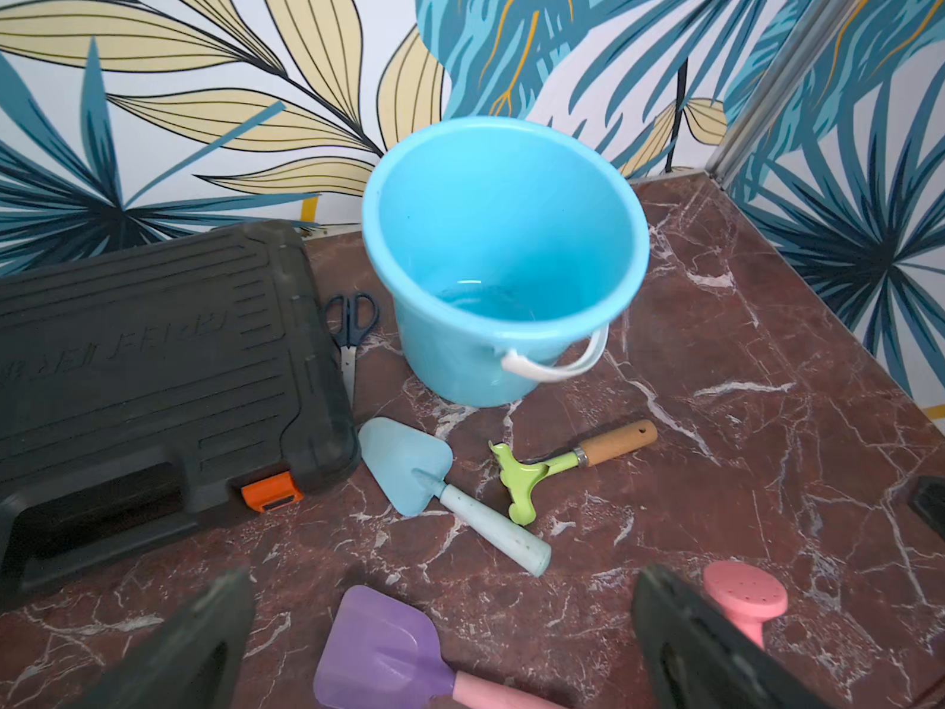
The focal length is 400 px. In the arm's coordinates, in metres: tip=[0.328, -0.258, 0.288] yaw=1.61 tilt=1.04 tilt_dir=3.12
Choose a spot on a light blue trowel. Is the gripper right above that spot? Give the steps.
Light blue trowel: pixel (415, 470)
Where the gripper would land: (406, 615)
Gap right in the image ≈ 0.002 m
Gap up in the image ≈ 0.109 m
Image right, in the arm's axes = (cos(yaw), sin(yaw)) = (cos(1.61), sin(1.61)) = (-0.039, 0.999)
Image up, in the arm's axes = (-sin(yaw), cos(yaw)) = (-0.999, -0.039)
Move = gap right * image right + gap up * image up = 0.002 * (-0.039, 0.999) + 0.109 * (-0.999, -0.039) = (-0.109, -0.002) m
New position = tip + move = (0.328, -0.258) + (-0.109, -0.002) = (0.219, -0.260) m
Distance to move = sqrt((-0.109)^2 + (-0.002)^2) = 0.109 m
Lined up (within 0.02 m)? 0.109 >= 0.02, so no
